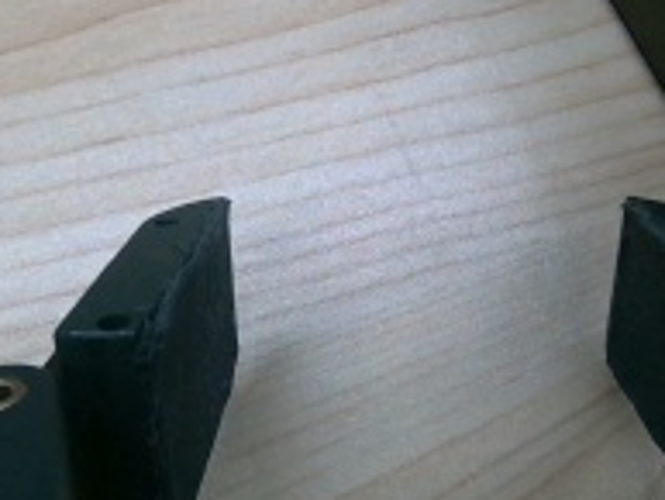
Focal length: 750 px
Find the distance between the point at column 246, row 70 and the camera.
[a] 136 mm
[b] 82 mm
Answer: [a]
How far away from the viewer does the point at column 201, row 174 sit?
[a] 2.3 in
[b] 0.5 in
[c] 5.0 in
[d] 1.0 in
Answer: [c]
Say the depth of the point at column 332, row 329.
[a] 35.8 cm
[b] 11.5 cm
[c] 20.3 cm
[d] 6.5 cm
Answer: [b]
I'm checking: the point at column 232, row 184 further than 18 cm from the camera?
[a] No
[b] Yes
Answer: [a]
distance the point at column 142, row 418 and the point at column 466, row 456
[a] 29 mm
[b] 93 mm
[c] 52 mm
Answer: [c]
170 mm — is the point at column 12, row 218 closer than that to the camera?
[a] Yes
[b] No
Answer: [a]
